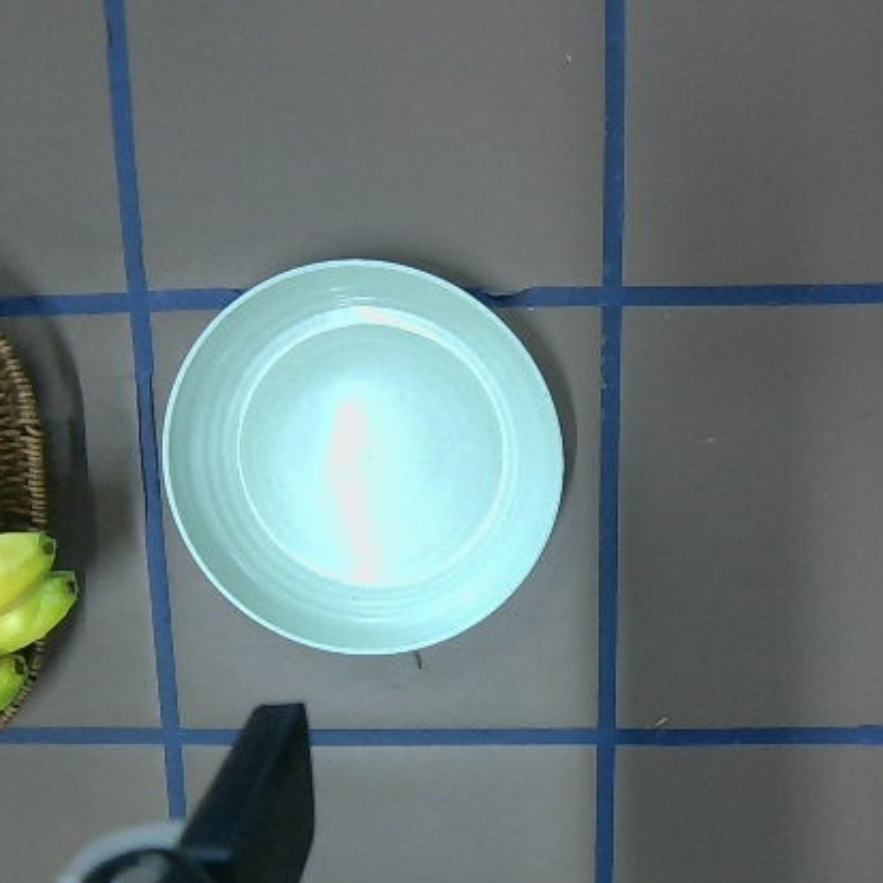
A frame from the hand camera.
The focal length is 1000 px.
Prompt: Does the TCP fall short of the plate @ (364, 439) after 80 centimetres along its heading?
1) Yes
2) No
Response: 2) No

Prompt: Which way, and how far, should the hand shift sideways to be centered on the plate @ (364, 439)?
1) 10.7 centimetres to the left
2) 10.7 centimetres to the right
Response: 1) 10.7 centimetres to the left

